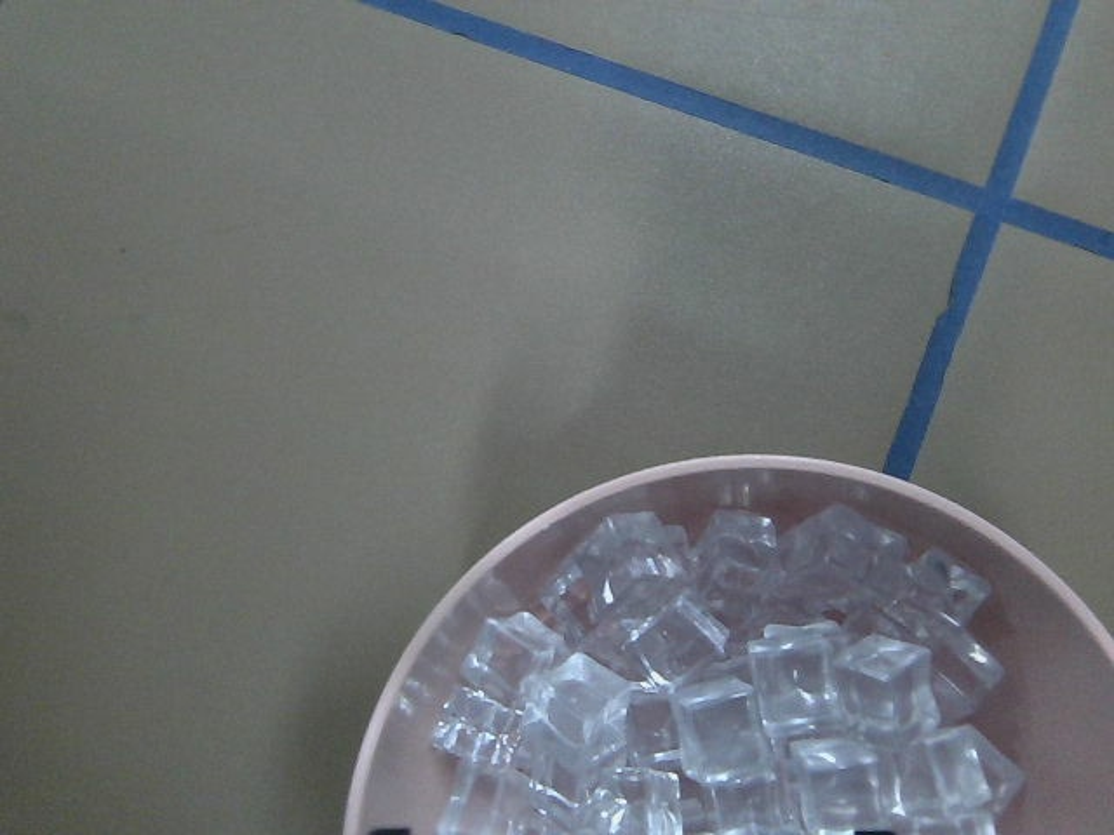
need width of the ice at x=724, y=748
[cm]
2.3 cm or so.
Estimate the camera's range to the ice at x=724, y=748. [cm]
About 22.5 cm.
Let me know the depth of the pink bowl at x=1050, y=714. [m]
It's about 0.220 m away.
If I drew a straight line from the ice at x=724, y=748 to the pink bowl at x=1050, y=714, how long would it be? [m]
roughly 0.090 m
